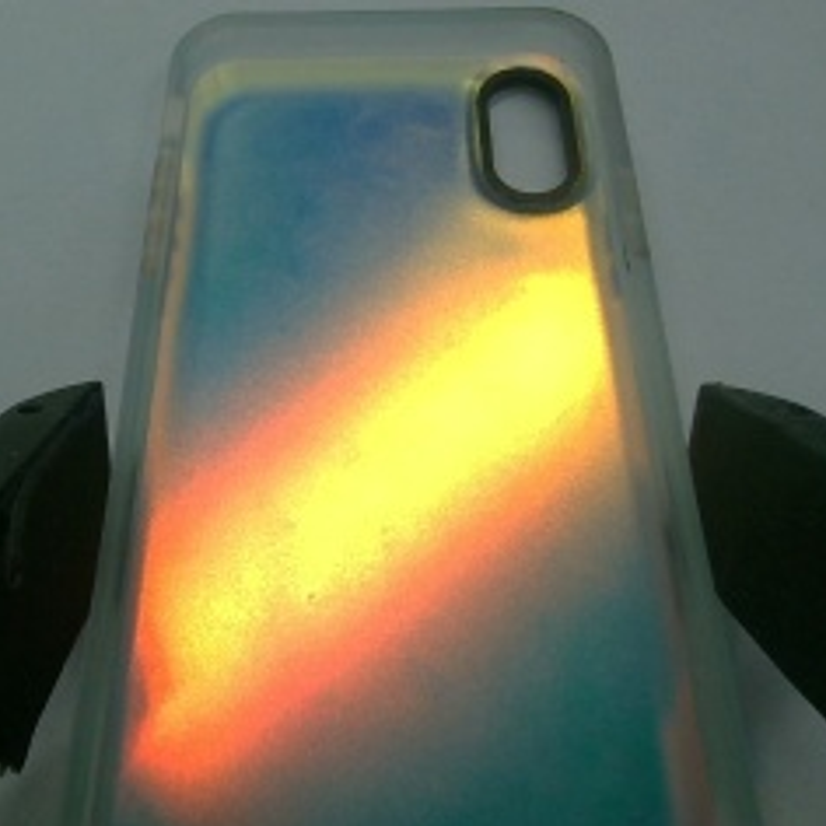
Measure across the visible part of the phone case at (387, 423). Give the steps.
Physical size: about 6.9 cm
Edge pixels: (120, 423), (677, 423)
Apparent size = 677 - 120 = 557 px
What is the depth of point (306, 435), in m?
0.09
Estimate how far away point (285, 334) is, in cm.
10.0
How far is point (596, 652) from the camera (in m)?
0.08
